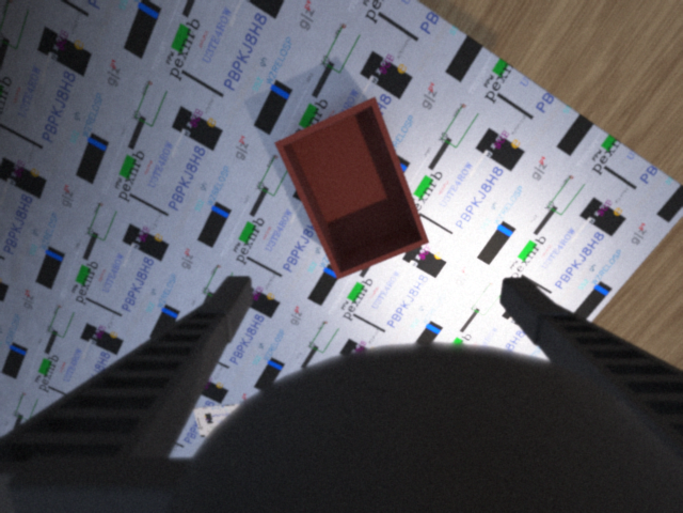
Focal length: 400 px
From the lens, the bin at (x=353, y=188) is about 49.7 centimeters away.
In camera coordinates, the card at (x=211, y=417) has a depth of 60.4 centimeters.
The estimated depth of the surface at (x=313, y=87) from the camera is 46.4 centimeters.
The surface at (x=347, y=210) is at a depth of 50.5 centimeters.
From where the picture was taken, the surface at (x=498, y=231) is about 51.6 centimeters away.
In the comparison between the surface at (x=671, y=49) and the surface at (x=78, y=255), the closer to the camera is the surface at (x=78, y=255).
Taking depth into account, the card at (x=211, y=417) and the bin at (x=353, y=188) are 40.7 centimeters apart.
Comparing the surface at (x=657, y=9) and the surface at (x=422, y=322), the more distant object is the surface at (x=657, y=9).
